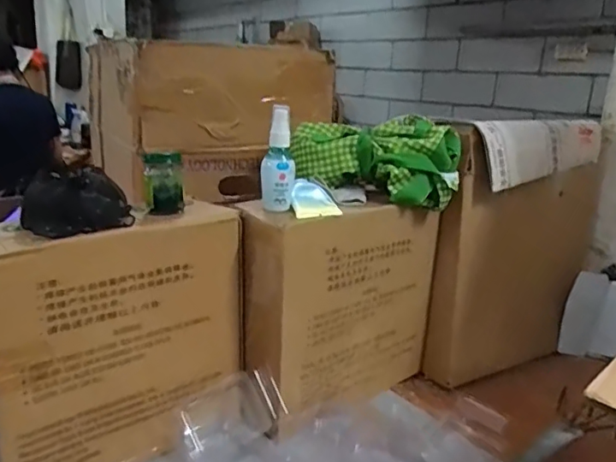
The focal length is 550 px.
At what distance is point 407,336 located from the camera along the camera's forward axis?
0.797m

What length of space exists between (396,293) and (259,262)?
224 millimetres

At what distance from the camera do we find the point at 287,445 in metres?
0.615

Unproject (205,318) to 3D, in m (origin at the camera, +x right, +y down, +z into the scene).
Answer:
(-0.118, 0.101, 0.640)

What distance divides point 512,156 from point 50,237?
0.578 meters

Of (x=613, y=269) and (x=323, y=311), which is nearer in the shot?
(x=323, y=311)

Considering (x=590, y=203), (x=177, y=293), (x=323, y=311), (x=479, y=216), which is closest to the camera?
(x=177, y=293)

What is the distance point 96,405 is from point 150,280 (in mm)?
143

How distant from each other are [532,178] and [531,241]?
0.105 metres

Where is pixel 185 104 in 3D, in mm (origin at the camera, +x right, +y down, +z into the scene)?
(-186, -191, 840)

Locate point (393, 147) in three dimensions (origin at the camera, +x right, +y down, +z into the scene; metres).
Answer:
(0.111, -0.107, 0.714)

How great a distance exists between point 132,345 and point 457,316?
0.446m

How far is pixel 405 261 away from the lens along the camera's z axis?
753 mm

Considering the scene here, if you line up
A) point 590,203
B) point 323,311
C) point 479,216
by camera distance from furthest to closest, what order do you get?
point 590,203
point 479,216
point 323,311

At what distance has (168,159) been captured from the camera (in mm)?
592

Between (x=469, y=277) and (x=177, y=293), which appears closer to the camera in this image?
(x=177, y=293)

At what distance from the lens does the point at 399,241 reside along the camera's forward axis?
731 millimetres

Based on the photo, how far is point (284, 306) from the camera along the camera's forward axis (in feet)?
2.046

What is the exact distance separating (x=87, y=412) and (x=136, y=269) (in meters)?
0.160

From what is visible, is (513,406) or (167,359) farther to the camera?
(513,406)

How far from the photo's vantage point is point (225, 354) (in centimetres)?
66.8

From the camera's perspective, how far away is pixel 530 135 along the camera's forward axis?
779 mm

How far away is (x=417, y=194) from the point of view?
2.326ft
